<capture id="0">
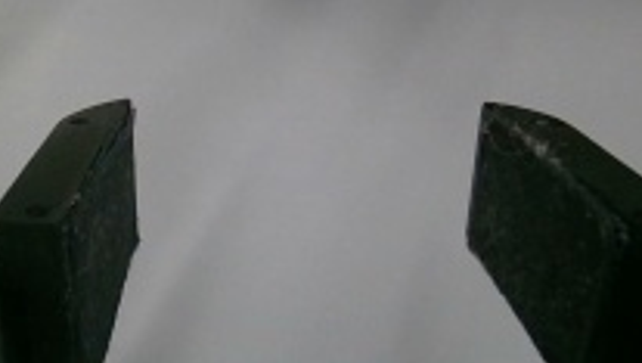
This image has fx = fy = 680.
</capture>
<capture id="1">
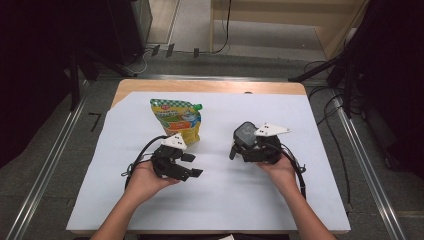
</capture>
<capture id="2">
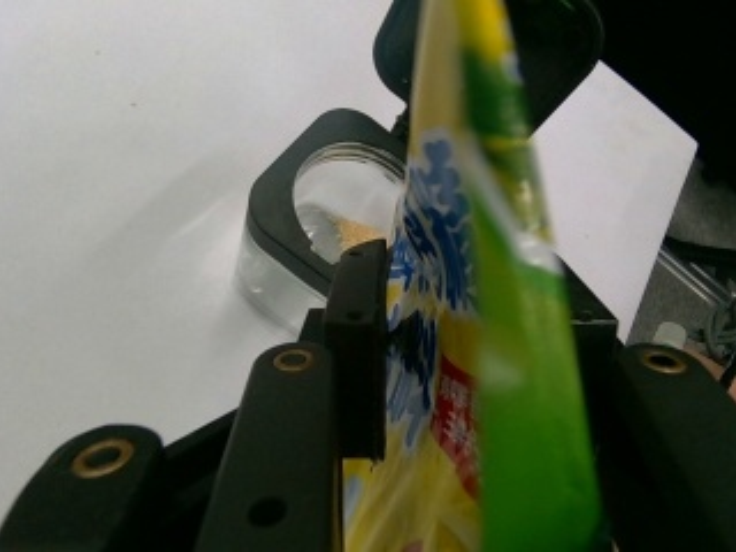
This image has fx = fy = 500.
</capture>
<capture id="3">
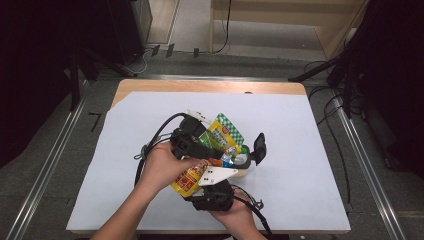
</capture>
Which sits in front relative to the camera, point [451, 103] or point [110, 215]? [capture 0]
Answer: point [110, 215]
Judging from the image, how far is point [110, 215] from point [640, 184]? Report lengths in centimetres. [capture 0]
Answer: 6.6
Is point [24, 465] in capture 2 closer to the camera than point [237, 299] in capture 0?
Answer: No
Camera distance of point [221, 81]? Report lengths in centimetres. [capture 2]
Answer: 29.5
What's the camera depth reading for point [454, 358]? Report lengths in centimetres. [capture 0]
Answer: 18.9
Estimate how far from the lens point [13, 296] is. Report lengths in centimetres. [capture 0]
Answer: 7.2
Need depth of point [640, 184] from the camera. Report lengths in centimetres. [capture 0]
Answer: 8.4
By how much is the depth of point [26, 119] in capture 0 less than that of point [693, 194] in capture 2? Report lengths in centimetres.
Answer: 119.4
